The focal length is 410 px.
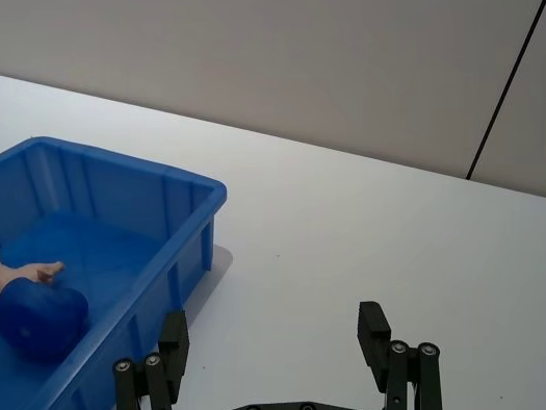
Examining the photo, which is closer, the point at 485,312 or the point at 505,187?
the point at 485,312

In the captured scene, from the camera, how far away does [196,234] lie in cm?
26.5

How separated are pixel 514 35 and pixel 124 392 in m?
0.454

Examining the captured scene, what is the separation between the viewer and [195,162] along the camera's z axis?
1.503 ft

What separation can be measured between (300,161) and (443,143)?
0.169m

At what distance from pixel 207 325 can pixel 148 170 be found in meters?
0.124

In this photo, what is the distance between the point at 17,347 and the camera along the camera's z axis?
24.4cm

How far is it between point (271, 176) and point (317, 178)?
0.051 metres

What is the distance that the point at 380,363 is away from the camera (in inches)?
5.79

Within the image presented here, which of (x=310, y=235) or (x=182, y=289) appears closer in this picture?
(x=182, y=289)

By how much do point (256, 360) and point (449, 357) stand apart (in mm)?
135

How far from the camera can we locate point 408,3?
16.41 inches

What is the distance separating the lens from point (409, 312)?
1.026ft

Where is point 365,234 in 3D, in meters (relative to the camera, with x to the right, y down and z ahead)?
(0.086, 0.028, 0.383)

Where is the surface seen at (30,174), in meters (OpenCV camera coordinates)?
(-0.199, -0.025, 0.329)

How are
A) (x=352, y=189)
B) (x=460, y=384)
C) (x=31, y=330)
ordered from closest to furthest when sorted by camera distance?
(x=31, y=330) < (x=460, y=384) < (x=352, y=189)

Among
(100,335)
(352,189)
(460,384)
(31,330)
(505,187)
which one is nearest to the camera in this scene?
(100,335)

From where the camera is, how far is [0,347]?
253 millimetres

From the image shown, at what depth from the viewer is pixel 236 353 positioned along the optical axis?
0.270 metres

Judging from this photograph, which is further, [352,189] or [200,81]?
[200,81]

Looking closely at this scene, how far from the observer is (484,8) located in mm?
401

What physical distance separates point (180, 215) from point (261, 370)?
5.26 inches

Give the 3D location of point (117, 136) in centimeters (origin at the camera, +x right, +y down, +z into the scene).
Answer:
(-18.8, -8.2, 49.0)
